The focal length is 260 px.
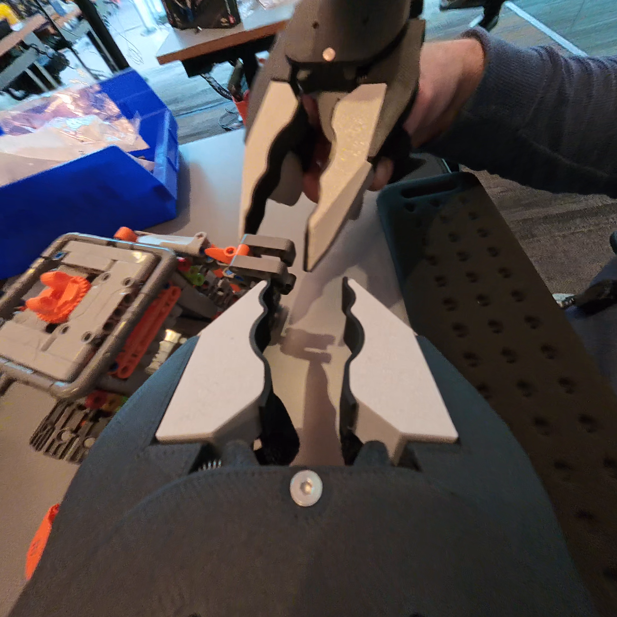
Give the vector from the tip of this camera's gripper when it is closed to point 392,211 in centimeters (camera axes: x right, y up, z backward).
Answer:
(8.2, 8.0, -10.2)

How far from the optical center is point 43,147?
27.3 cm

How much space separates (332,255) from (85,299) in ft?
0.651

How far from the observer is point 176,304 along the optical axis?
159 millimetres

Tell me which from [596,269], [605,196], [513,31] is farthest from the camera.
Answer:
[513,31]

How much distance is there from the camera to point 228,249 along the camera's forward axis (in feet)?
0.499

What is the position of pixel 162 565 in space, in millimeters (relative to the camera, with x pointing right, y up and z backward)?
(-23, -40, -40)

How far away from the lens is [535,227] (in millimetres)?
1097

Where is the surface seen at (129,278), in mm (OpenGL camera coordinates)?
(-95, 16, -138)

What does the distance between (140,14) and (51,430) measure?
5.804 metres

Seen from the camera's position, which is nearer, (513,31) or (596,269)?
(596,269)

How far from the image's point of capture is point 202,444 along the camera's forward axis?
0.200ft

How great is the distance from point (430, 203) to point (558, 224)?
4.173 feet

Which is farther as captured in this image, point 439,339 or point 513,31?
point 513,31

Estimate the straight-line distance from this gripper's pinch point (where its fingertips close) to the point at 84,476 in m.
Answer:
0.119

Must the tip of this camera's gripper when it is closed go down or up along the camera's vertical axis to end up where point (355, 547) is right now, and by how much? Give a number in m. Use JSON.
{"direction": "down", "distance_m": 0.054}

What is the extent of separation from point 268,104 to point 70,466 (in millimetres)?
312

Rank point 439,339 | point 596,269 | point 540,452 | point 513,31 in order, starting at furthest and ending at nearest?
1. point 513,31
2. point 596,269
3. point 439,339
4. point 540,452

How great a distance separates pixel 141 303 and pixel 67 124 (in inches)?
12.44

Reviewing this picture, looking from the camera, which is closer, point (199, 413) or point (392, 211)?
point (199, 413)

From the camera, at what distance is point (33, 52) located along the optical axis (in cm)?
170.6

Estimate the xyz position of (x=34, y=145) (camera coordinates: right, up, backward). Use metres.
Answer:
(-0.286, 0.170, -0.270)

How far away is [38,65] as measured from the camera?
197.9 centimetres

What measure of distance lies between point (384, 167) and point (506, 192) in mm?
1463

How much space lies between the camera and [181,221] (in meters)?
0.341

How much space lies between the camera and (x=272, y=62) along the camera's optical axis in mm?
159

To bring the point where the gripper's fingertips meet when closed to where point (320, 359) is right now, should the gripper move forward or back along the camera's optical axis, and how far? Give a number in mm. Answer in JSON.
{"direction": "forward", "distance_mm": 64}
